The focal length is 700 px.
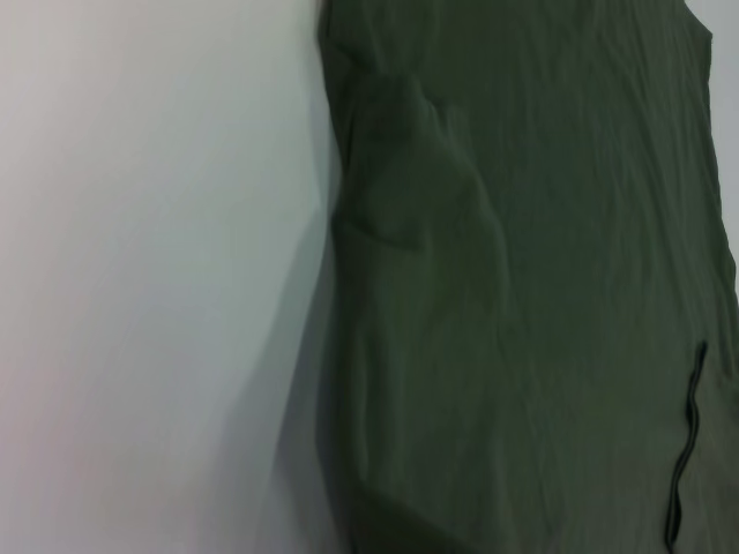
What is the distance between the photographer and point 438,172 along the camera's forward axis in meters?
0.25

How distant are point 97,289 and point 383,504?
11.0 centimetres

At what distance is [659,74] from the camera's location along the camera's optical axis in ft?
1.88

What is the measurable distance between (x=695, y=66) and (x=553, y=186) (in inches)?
16.03

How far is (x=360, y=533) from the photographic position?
206 mm

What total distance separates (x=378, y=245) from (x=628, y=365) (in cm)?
22.7

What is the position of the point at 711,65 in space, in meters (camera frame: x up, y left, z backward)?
(0.225, -0.364, -0.738)

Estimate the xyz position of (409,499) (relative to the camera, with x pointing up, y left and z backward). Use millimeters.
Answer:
(-70, -15, -225)

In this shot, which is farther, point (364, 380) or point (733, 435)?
point (733, 435)

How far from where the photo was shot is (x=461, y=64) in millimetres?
313

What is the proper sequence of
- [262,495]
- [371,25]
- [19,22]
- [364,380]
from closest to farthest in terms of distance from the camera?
[19,22], [262,495], [364,380], [371,25]

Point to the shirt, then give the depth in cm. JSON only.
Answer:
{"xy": [520, 290], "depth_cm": 31.4}

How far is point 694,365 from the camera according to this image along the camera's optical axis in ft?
1.61

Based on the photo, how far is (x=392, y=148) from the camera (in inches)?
9.43

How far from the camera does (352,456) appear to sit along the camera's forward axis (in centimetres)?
21.0

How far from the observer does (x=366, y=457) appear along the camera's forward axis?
0.21m

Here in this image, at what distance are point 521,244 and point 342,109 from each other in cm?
12.5

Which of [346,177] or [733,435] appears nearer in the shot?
[346,177]
